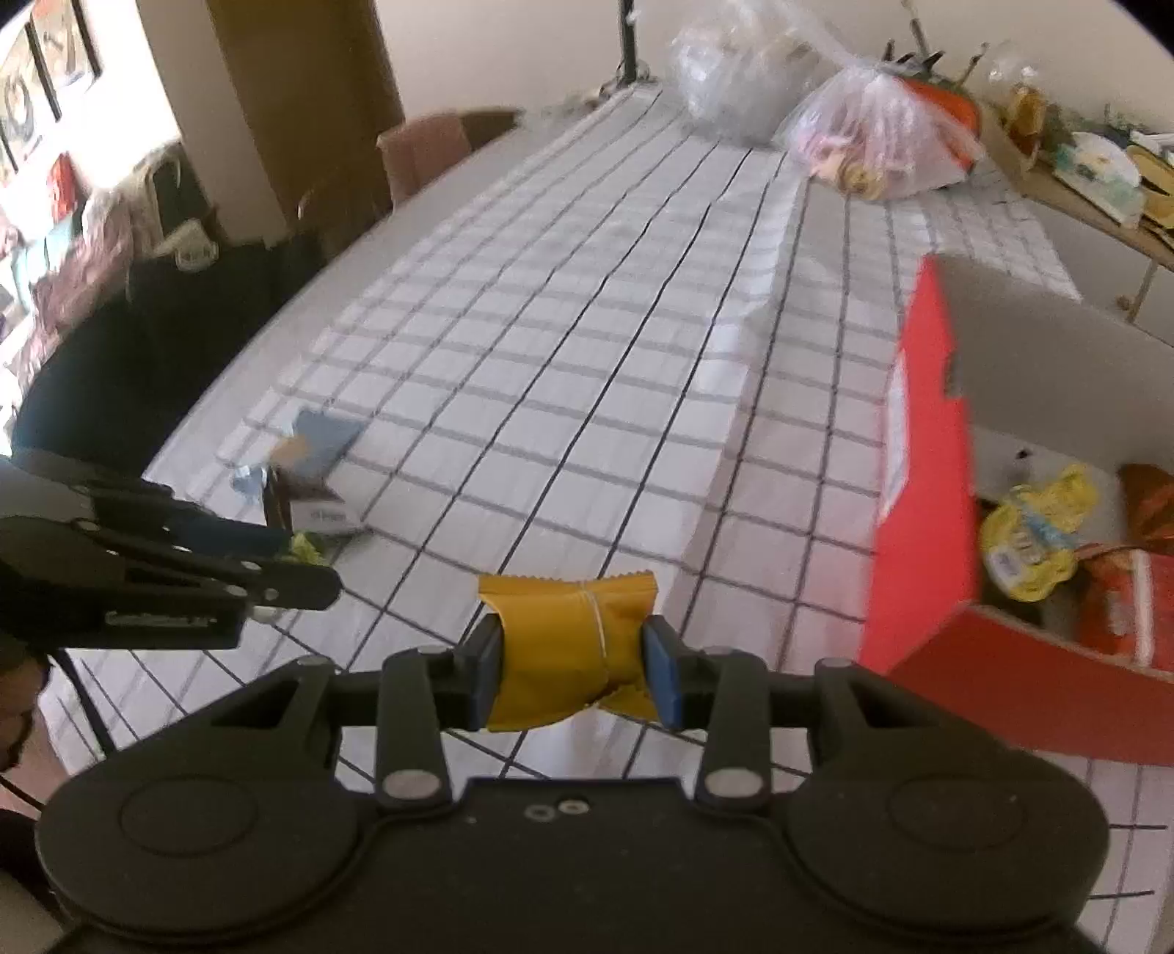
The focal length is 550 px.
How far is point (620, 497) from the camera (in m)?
0.28
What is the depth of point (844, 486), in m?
0.27
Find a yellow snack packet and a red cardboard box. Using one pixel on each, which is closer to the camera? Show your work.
Yellow snack packet: pixel (572, 637), depth ≈ 13.1 cm
Red cardboard box: pixel (1000, 365), depth ≈ 24.1 cm
Depths: 13.1 < 24.1
Closer to the camera: yellow snack packet
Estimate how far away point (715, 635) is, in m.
0.23
